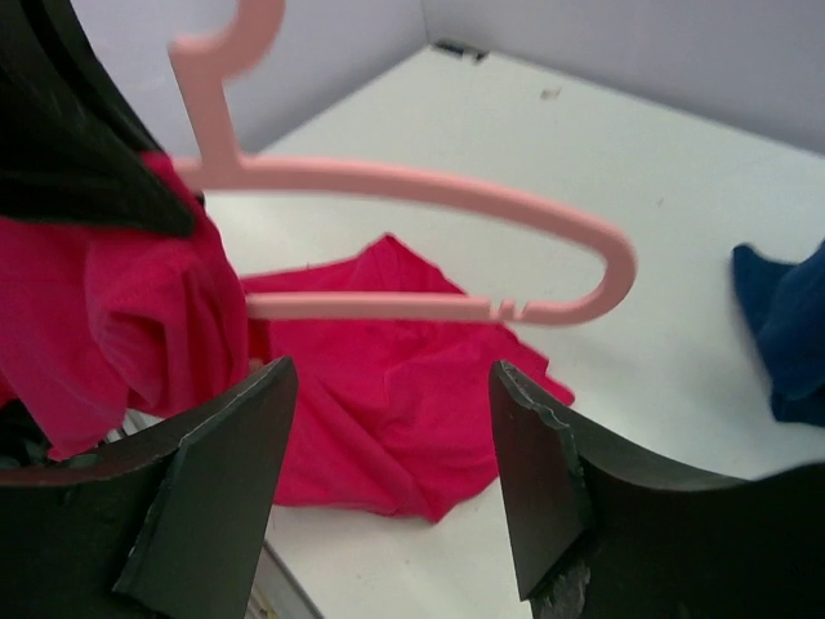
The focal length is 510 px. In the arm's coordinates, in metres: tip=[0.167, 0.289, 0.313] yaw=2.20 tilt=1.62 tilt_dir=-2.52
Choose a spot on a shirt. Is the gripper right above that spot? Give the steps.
Shirt: pixel (387, 399)
Spot straight below the gripper: (470, 604)
Error right in the image ≈ -0.058 m
Error up in the image ≈ 0.148 m
Image right, in the arm's axes = (cos(yaw), sin(yaw)) = (cos(2.20), sin(2.20)) = (-0.589, 0.808)
Image up, in the arm's axes = (-sin(yaw), cos(yaw)) = (-0.808, -0.589)
Move = error right × image right + error up × image up = -0.058 × (-0.589, 0.808) + 0.148 × (-0.808, -0.589) = (-0.085, -0.134) m
Target = tip + move = (0.167, 0.289) + (-0.085, -0.134) = (0.082, 0.155) m
Distance to move = √((-0.085)² + (-0.134)²) = 0.159 m
Lined up (within 0.02 m)? 0.159 ≥ 0.02, so no
